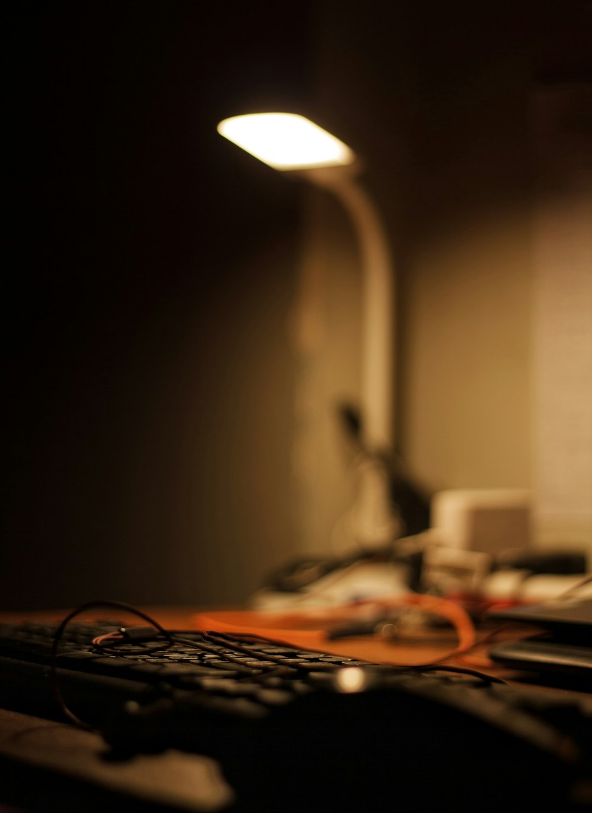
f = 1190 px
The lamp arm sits 111.5 cm from the camera.
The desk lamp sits 110.9 cm from the camera.
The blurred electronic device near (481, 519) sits 94.5 cm from the camera.
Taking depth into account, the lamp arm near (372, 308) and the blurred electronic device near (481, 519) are 26.0 cm apart.
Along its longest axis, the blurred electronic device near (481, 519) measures 7.9 cm.
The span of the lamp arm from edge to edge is 3.0 cm.
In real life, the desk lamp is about 39.6 cm long.
